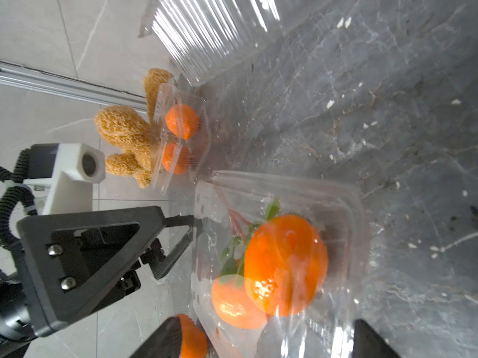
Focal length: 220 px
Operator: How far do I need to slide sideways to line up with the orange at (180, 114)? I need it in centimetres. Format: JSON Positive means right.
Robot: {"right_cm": -15.0}
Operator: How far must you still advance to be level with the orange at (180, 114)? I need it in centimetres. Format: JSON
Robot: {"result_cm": 33.4}
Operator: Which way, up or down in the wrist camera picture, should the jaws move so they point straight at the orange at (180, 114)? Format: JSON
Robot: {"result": "up"}
